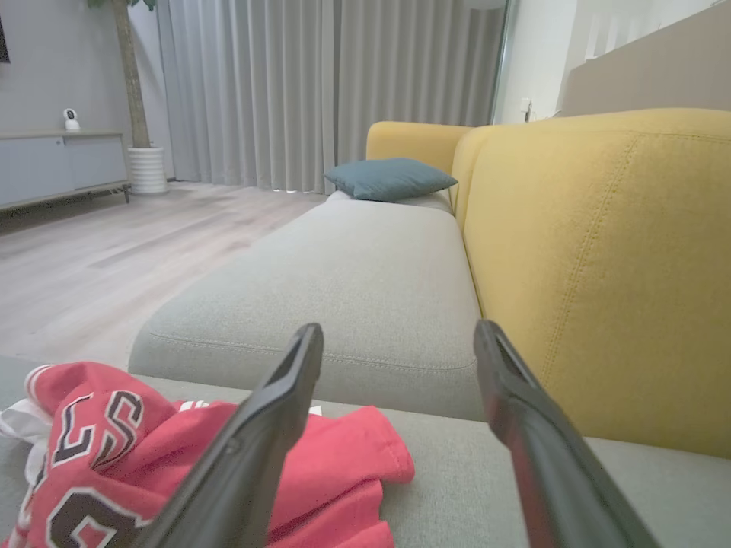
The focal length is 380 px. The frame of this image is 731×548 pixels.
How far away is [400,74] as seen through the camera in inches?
130.80

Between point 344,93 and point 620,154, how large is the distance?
3446 mm

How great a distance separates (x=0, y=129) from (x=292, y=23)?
7.273 feet

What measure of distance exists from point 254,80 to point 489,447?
12.688ft

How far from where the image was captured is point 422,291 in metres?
0.693

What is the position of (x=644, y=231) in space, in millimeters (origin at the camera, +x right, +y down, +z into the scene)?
(271, -42, 347)

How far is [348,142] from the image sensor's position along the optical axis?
141.27 inches

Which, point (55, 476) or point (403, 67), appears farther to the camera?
point (403, 67)

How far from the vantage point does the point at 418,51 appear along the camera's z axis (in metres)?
3.241

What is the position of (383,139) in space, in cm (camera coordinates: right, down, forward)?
(12.9, -93.9, 271.3)

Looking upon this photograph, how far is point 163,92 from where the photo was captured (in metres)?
3.670

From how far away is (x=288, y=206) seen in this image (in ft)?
10.172

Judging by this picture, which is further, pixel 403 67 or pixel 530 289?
pixel 403 67

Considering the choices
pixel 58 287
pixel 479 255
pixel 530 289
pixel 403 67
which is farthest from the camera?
pixel 403 67

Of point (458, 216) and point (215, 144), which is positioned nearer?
point (458, 216)

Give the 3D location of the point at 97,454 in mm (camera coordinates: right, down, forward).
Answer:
(-135, 91, 188)

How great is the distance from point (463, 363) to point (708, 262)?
0.305 metres

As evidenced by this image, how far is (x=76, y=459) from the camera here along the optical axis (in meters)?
0.188

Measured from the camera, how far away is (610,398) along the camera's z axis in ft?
1.317

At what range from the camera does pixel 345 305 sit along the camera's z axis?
24.03 inches

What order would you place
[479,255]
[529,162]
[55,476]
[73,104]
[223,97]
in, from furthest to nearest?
[223,97] > [73,104] > [479,255] > [529,162] > [55,476]

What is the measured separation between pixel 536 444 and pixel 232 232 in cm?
241.0

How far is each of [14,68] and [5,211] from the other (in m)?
0.859
